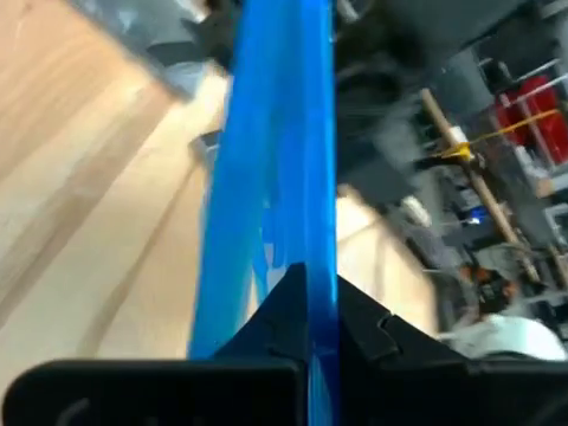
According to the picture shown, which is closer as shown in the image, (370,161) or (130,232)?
(370,161)

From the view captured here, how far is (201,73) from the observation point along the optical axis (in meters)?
0.378

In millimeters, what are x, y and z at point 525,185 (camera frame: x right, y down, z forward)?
(2616, -301, 4199)

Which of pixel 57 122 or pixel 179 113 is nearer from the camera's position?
pixel 57 122

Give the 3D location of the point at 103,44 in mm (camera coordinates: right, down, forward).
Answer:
(-140, -130, 291)

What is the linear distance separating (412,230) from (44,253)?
1.915ft

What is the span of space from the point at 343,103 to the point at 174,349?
185 millimetres

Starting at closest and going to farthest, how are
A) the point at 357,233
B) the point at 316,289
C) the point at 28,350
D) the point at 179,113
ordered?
the point at 316,289
the point at 28,350
the point at 179,113
the point at 357,233

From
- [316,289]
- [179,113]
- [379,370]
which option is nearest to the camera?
[379,370]

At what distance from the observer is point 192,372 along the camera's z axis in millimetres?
34

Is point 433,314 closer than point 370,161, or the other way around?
point 370,161

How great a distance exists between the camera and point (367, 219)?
1.848 ft

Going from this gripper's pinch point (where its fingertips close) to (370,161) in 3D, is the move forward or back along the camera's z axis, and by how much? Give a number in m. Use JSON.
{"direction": "forward", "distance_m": 0.091}

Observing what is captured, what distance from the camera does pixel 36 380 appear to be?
34 mm

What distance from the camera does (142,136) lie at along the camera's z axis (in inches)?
11.36

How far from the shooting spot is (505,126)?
4549 millimetres

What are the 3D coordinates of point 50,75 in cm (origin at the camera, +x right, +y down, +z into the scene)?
(-15.3, -9.0, 24.5)

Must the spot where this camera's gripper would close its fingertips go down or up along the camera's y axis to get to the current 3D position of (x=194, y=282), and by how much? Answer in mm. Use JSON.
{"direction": "down", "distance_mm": 31}

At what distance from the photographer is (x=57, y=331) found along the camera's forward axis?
0.635 feet

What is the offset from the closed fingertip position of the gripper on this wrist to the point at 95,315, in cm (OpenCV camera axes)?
(-11.4, 3.9, 10.3)

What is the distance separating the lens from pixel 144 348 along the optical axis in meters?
0.228

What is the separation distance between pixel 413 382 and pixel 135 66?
328mm

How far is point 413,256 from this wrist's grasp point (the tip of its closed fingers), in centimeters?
59.5

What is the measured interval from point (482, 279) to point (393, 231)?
260.5cm

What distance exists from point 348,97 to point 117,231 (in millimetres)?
165

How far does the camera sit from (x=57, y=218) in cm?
21.6

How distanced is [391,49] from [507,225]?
2752 mm
